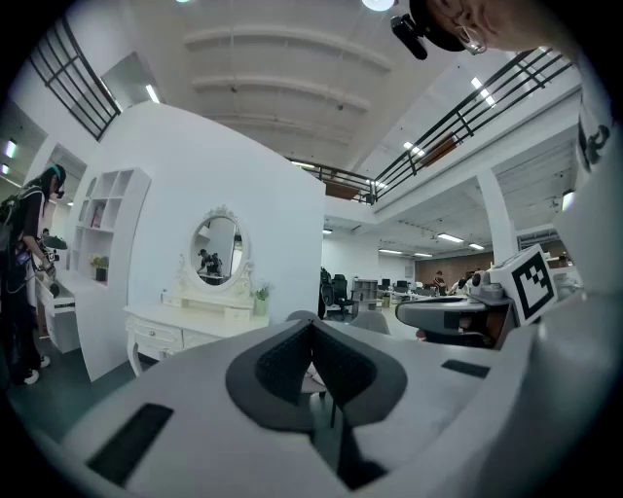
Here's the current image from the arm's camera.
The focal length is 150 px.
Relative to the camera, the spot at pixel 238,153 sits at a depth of 1206 millimetres.
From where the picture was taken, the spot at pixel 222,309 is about 954 millimetres away.
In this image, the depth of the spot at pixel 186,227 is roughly 1009 millimetres.
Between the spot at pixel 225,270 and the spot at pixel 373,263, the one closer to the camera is the spot at pixel 225,270.
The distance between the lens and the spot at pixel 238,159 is 1198 millimetres.
